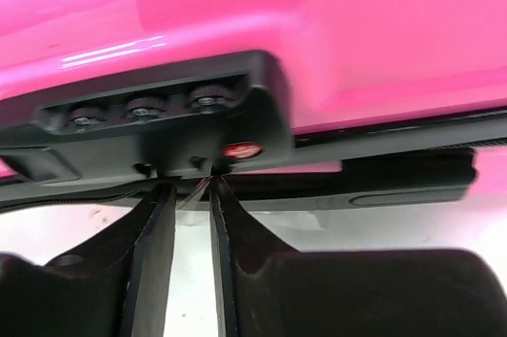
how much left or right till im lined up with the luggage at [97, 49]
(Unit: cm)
left 2.2 centimetres

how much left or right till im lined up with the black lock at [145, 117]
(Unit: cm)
left 1.0 centimetres

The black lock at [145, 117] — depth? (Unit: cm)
approx. 9.8 centimetres

